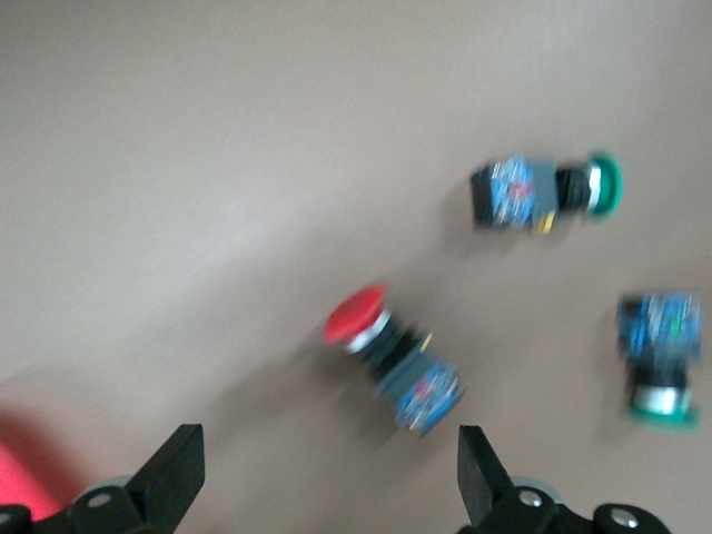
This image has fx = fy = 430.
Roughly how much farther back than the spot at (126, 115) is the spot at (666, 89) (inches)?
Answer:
About 2.1 inches.
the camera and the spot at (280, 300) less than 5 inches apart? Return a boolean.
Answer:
False
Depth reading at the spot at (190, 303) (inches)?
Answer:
I'd estimate 9.2 inches.
